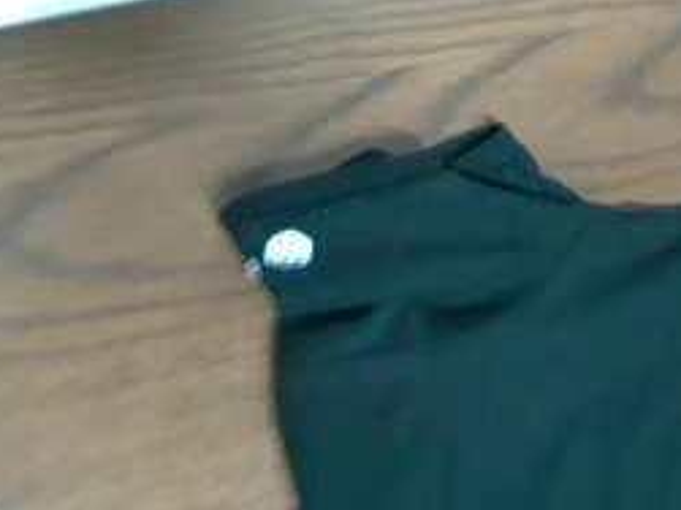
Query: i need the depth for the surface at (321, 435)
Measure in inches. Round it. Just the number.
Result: 14
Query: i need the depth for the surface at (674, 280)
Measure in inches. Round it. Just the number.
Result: 17
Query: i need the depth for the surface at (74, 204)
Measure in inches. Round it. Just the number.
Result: 16
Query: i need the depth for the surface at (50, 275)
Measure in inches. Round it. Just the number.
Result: 15
